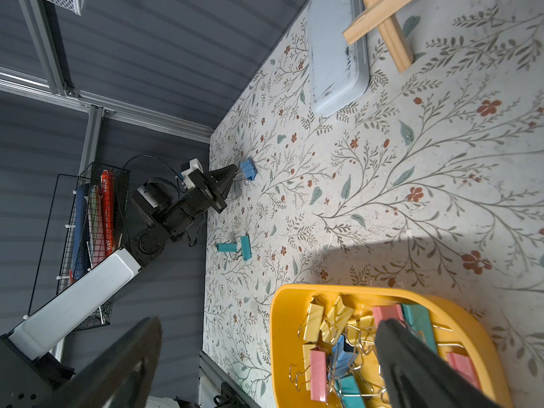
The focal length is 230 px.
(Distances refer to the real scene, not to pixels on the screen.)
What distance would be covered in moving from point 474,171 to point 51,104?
1.006m

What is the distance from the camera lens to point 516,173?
0.605 ft

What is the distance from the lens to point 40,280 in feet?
1.955

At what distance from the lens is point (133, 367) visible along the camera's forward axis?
79mm

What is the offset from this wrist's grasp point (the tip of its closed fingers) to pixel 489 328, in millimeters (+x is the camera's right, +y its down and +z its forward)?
(178, 46, 94)

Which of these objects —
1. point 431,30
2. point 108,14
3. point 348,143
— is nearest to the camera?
point 431,30

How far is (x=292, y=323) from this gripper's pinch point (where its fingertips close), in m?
0.274

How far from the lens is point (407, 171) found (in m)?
0.256

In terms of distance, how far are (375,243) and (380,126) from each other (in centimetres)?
13.6

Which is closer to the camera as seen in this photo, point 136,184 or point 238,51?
point 238,51

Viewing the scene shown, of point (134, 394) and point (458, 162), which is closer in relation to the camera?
point (134, 394)

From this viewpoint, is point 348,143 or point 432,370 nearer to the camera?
point 432,370

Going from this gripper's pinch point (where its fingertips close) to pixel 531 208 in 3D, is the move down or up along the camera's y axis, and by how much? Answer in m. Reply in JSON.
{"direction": "up", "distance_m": 0.046}

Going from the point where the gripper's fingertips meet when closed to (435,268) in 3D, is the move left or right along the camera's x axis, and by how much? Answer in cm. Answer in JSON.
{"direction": "right", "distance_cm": 16.0}

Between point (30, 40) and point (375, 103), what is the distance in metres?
0.796

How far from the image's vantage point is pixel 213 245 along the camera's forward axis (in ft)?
2.489

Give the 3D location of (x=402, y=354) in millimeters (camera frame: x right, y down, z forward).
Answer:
(45, 48, 80)

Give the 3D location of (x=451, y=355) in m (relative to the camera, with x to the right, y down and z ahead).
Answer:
(0.159, 0.125, 0.207)

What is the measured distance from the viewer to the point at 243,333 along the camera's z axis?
1.748ft

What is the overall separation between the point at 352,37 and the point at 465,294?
0.251 meters

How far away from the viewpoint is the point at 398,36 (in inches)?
9.32

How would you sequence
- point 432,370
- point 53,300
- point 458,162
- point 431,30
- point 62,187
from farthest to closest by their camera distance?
point 62,187 → point 53,300 → point 431,30 → point 458,162 → point 432,370

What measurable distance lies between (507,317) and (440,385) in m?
0.187

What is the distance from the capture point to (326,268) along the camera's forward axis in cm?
34.1

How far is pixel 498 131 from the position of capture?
196mm

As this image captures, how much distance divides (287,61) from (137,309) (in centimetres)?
75.5

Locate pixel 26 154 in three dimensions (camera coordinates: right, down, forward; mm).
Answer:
(-688, -129, 631)
